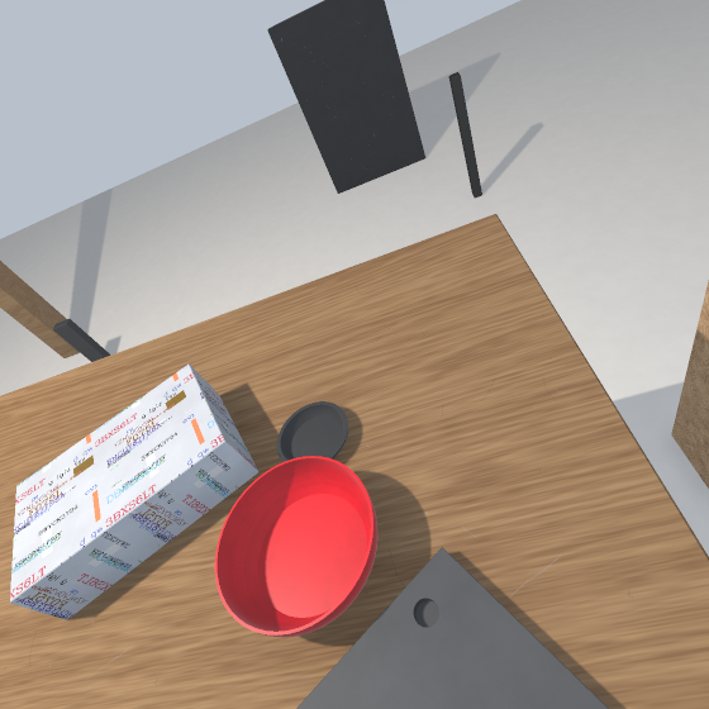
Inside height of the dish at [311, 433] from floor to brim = 1.1 cm
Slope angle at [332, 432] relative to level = 0°
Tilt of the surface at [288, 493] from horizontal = 52°
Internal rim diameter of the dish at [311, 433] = 7.1 cm
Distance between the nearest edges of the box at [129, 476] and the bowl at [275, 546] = 4.5 cm
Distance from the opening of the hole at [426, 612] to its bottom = 0.7 cm
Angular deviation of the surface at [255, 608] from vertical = 34°
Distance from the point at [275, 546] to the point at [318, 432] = 11.9 cm
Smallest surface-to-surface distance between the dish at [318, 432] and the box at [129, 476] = 2.9 cm
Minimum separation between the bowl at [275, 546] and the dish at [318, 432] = 1.3 cm
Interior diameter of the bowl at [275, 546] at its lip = 13.4 cm
